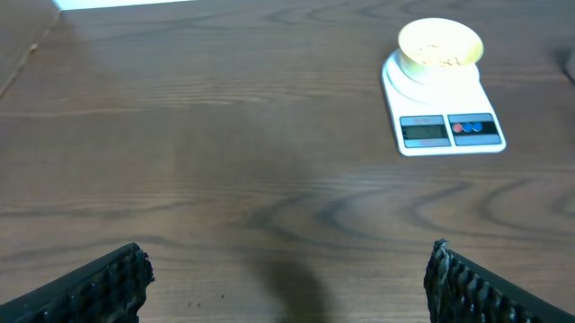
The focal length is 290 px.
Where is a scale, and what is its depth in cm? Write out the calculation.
Location: (395, 85)
Edges: (387, 103), (488, 99)
Size in pixels = √((488 - 387)² + (103 - 99)²) = 101 px
Real size ≈ 15.5 cm
Distance = focal length · real size / size in pixels = 290 · 15.5 / 101 = 44.5 cm
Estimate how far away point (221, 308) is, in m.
0.34
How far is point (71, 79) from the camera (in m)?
0.57
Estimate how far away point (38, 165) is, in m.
0.46
